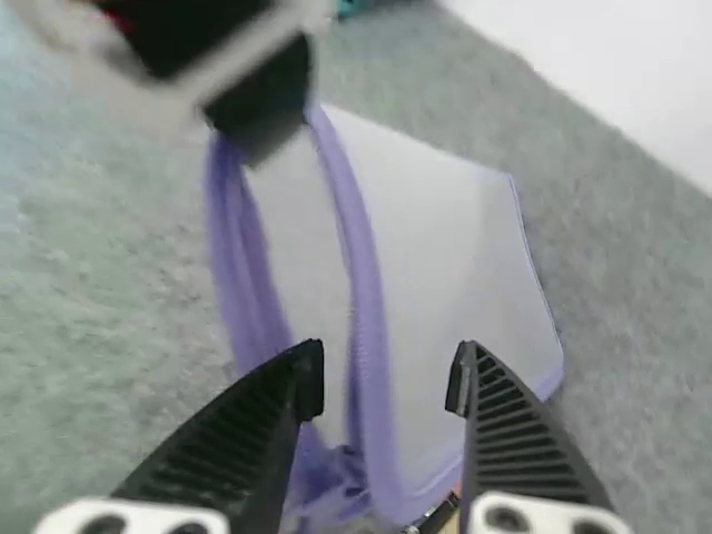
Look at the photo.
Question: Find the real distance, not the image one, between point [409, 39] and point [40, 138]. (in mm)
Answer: Around 302 millimeters

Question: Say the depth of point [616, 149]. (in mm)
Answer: Around 406 millimeters

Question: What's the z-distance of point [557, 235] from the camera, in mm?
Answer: Around 345 millimeters

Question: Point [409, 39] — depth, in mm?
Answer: Around 448 millimeters

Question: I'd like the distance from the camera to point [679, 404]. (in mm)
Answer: Around 288 millimeters

